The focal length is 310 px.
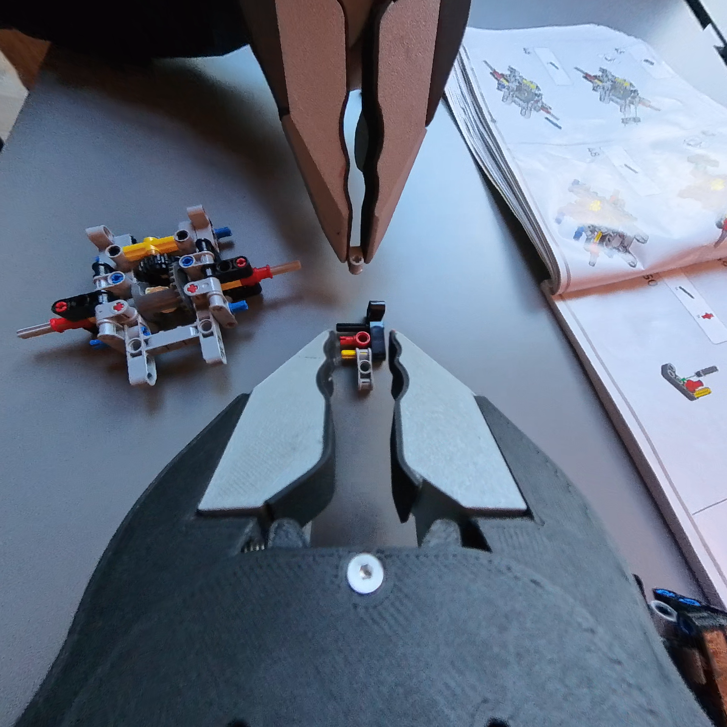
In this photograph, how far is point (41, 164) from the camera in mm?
189

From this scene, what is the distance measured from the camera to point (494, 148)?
0.712ft

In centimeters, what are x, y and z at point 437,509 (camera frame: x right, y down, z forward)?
(1.6, 3.2, 6.6)

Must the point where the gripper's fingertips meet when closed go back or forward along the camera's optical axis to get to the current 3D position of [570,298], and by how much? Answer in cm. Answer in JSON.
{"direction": "forward", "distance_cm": 3.3}

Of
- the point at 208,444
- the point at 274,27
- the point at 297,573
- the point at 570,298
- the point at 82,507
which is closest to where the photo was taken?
the point at 297,573

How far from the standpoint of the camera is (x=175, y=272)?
14.3cm

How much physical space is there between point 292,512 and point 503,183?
23.7 cm

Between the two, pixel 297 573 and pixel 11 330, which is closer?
pixel 297 573

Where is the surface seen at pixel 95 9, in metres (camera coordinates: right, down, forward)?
(-0.168, -0.223, 0.192)

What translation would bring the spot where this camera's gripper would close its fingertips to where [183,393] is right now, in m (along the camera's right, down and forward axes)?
(-0.089, 0.029, 0.000)

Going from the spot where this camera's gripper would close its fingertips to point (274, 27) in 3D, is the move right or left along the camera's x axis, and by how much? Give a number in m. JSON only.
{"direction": "left", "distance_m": 0.031}

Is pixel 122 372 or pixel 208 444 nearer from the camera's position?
pixel 208 444

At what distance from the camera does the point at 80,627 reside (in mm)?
47

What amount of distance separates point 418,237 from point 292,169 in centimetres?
9.8

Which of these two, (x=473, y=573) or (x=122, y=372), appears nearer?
(x=473, y=573)

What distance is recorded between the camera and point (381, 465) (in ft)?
0.490

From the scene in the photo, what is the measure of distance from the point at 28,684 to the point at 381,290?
0.222m

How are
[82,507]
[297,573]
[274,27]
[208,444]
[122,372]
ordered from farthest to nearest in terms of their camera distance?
[122,372], [82,507], [274,27], [208,444], [297,573]

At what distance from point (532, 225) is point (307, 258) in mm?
142

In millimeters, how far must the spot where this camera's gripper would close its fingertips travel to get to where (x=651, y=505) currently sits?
169

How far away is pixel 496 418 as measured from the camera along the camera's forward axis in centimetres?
8.6

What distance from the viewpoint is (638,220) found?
19.1 cm

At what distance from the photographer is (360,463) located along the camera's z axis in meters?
0.149

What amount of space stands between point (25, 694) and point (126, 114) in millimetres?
309

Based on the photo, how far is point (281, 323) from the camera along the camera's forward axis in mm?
169

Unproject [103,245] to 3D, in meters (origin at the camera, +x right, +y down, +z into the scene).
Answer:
(-0.133, -0.060, 0.156)

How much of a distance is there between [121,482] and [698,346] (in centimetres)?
31.7
